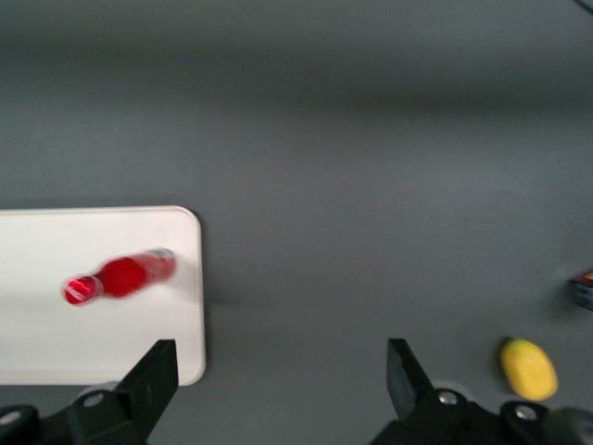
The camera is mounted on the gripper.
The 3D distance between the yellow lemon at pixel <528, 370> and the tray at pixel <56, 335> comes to 68 cm.
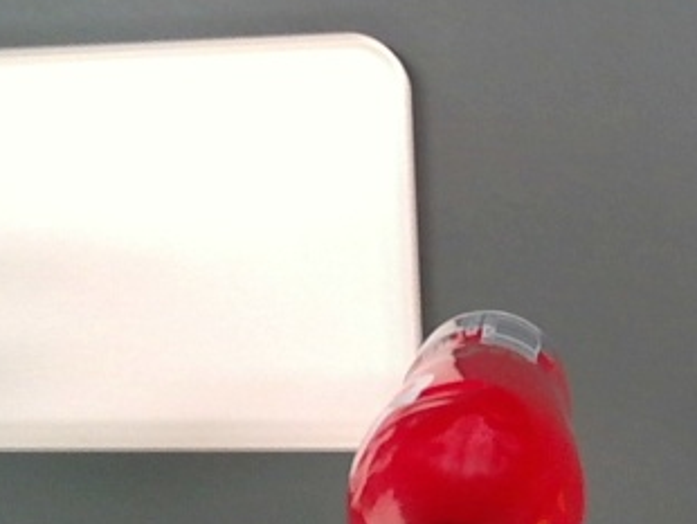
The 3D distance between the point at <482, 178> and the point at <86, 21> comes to 27 cm.
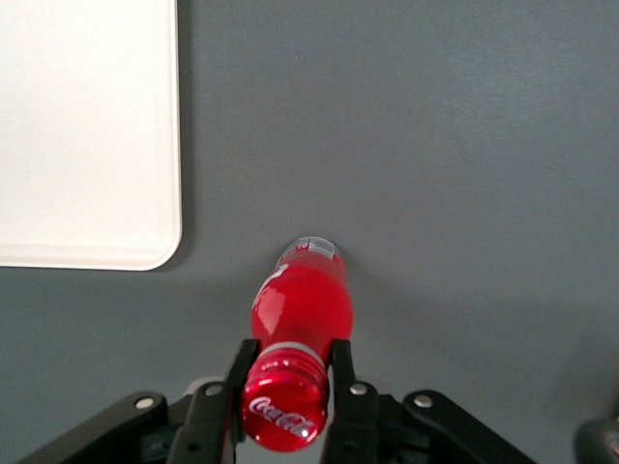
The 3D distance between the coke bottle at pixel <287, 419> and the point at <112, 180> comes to 25 cm.
